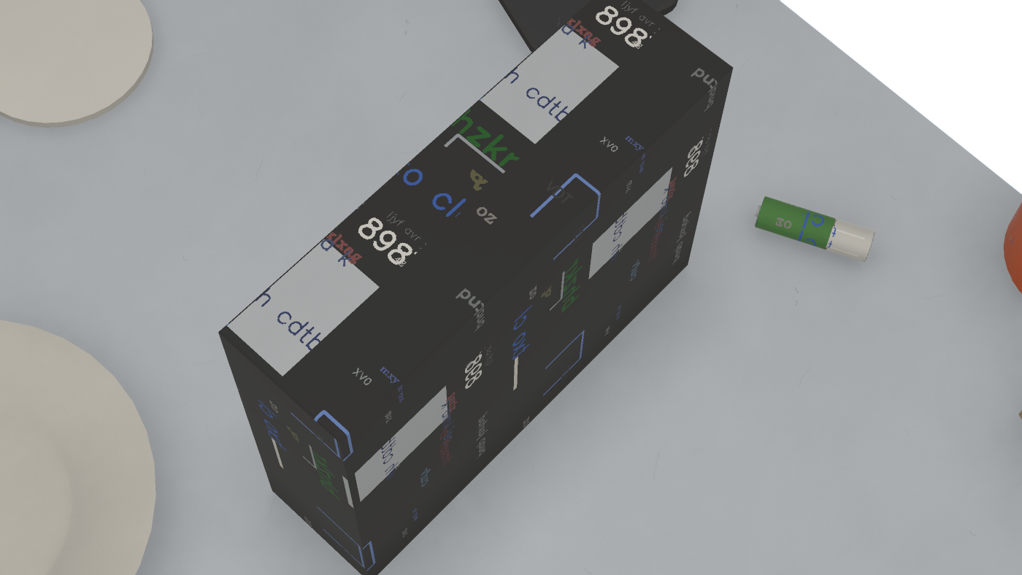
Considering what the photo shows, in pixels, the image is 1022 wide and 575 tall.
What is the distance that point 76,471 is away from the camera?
0.681 metres

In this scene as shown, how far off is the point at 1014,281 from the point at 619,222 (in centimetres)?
21.0

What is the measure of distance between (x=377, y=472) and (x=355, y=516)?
0.023 metres

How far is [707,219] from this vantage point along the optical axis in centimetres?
74.3

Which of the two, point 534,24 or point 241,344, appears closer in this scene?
point 241,344

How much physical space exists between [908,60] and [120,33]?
0.366 meters

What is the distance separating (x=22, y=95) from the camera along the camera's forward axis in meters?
0.763

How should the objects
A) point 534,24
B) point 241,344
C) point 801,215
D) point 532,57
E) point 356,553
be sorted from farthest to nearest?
point 534,24 → point 801,215 → point 356,553 → point 532,57 → point 241,344

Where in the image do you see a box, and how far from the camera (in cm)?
(479, 279), 55.6 cm

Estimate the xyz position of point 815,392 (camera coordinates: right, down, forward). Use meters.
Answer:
(0.128, 0.044, 0.707)

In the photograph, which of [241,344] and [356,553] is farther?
[356,553]

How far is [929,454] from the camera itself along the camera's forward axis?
69.5cm

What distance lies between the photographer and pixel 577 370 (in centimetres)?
70.2

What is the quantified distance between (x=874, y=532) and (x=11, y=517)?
1.140 feet

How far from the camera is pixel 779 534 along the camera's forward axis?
2.226 ft

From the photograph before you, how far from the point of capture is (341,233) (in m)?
0.563

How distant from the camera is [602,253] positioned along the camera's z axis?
2.034 ft

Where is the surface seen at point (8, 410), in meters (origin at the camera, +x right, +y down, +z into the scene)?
(-0.207, 0.051, 0.693)
